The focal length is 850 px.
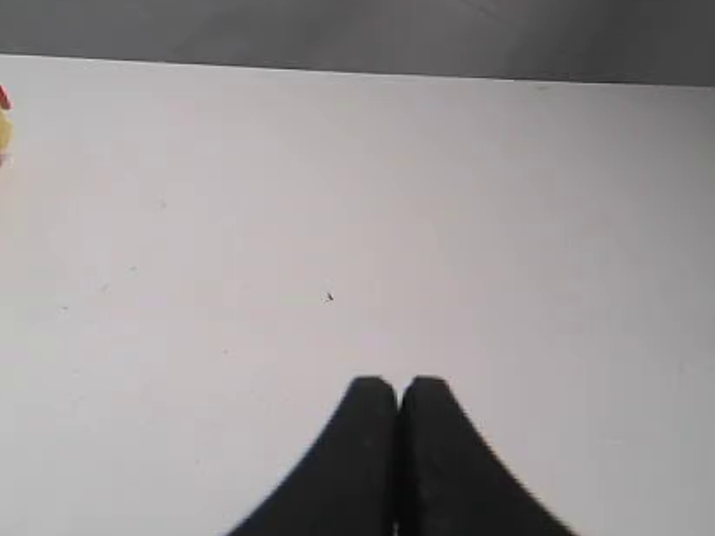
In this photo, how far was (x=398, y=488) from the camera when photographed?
10.1cm

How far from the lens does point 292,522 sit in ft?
0.256

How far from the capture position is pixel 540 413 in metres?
0.380

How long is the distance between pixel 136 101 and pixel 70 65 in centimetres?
8.4

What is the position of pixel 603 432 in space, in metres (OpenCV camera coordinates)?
(0.107, 0.072, 0.373)

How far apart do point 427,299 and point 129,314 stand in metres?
0.149

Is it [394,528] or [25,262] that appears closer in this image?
[394,528]

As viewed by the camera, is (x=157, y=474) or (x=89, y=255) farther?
(x=89, y=255)

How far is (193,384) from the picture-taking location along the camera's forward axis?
1.265 feet

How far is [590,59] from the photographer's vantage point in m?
0.918

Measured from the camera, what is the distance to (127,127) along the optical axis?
0.583 m

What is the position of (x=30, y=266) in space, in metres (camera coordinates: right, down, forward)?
(-0.169, -0.001, 0.452)

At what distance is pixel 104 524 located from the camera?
0.324 metres

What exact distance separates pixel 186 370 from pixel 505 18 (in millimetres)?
629

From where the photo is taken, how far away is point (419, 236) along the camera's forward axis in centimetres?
49.2

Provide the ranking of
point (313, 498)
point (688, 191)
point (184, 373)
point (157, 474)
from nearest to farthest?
point (313, 498), point (157, 474), point (184, 373), point (688, 191)

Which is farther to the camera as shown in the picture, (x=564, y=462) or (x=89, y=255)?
(x=89, y=255)

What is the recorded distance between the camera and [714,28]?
902mm

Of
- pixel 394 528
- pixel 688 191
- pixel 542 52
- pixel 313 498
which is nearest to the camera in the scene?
pixel 313 498

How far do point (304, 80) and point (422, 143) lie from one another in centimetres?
12.7

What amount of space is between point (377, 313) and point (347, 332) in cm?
2.2

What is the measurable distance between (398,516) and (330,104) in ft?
1.797

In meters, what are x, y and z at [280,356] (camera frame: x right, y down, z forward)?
(-0.036, 0.041, 0.403)
